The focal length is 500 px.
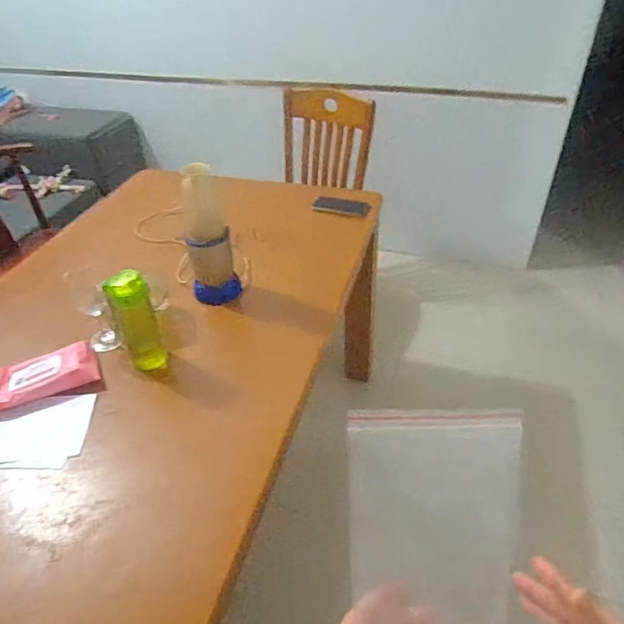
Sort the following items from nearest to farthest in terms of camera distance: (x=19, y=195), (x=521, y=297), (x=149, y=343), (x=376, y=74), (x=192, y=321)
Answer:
(x=149, y=343) < (x=192, y=321) < (x=521, y=297) < (x=19, y=195) < (x=376, y=74)

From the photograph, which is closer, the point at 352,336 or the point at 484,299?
the point at 352,336

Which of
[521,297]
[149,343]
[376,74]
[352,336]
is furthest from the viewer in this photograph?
[376,74]

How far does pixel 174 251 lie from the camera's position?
1.223m

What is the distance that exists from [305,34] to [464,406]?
6.586 feet

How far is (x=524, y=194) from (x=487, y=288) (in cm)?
40.7

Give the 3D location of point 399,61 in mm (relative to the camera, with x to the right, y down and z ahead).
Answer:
(404, -1164, 2308)

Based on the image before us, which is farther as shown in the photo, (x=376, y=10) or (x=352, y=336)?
(x=376, y=10)

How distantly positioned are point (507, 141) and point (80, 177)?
1.838 meters

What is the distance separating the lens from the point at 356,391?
1775 mm

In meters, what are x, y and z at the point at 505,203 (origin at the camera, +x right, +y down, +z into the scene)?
(0.806, -0.450, 2.073)

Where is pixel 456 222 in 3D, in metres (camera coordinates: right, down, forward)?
(0.649, -0.403, 2.234)

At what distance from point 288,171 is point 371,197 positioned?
0.661 meters

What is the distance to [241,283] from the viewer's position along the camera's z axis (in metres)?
1.127

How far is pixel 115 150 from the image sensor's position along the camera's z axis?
2320mm

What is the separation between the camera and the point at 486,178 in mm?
2083

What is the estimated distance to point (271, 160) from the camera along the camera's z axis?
8.478 feet

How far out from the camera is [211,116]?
253.1 cm

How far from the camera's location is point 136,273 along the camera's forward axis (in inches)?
34.41

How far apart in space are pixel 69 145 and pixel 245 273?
4.916ft

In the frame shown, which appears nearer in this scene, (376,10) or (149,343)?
(149,343)

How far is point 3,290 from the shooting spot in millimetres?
1118

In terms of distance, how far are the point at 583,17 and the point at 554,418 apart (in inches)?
51.76
